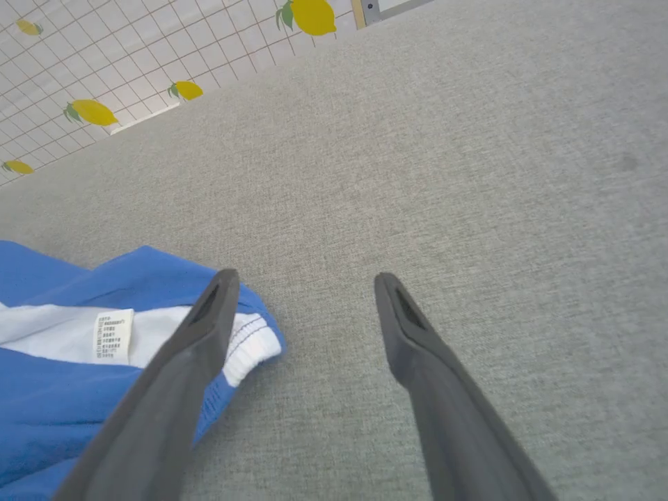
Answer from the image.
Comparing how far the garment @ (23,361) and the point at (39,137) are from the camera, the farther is the point at (39,137).
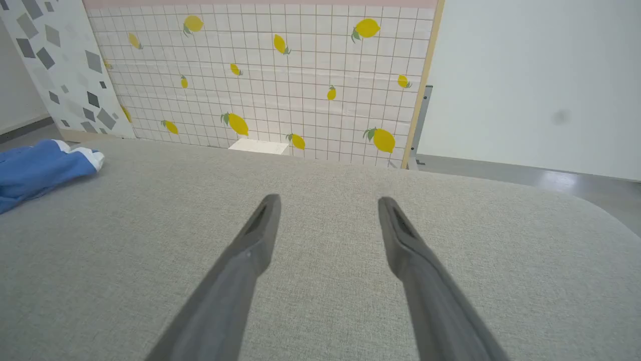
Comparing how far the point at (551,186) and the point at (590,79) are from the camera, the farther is the point at (551,186).
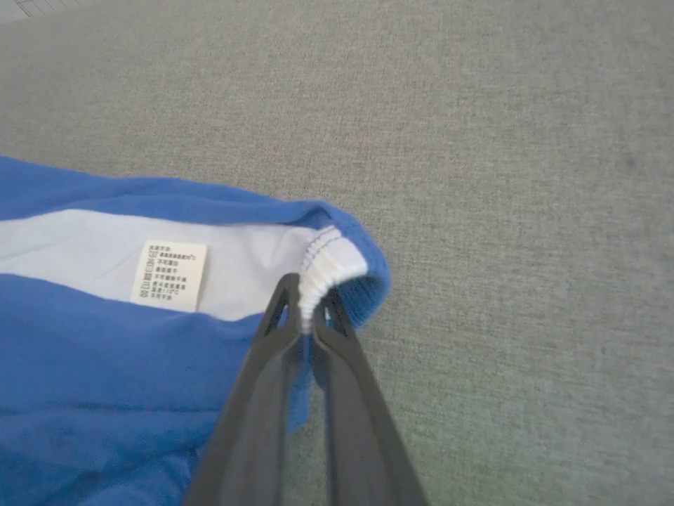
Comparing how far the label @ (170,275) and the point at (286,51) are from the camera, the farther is the point at (286,51).
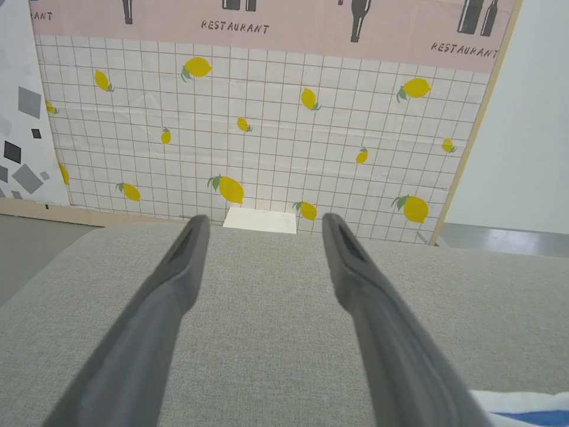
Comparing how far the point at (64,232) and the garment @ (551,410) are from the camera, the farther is the point at (64,232).
